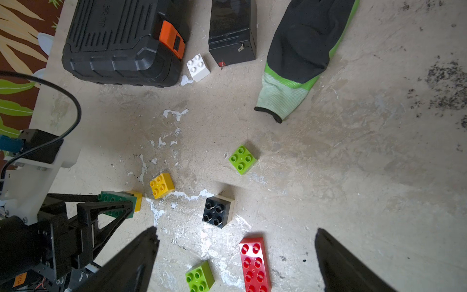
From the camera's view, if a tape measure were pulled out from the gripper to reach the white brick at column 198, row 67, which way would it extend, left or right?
left
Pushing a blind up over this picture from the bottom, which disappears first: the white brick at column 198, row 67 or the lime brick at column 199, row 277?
the lime brick
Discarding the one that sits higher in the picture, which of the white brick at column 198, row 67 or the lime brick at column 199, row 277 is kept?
the lime brick
